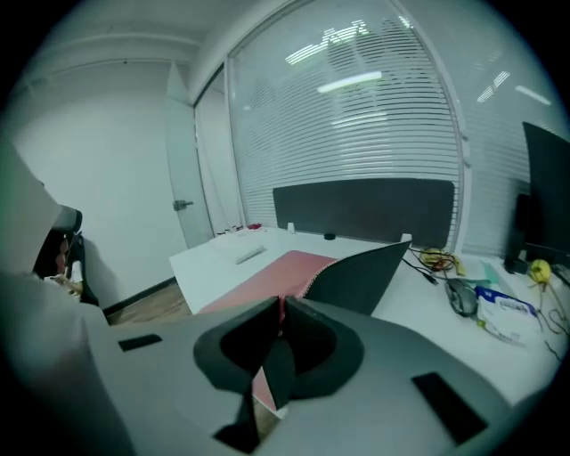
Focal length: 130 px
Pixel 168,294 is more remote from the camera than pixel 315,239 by 662 mm.
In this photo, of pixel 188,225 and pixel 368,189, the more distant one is pixel 188,225.
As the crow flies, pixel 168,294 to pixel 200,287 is 1622 mm.
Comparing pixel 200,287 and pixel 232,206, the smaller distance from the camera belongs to pixel 200,287.
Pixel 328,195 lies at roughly 540 mm from the camera.
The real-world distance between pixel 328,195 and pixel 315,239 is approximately 199 mm.
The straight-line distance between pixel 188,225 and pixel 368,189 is 1934 mm.
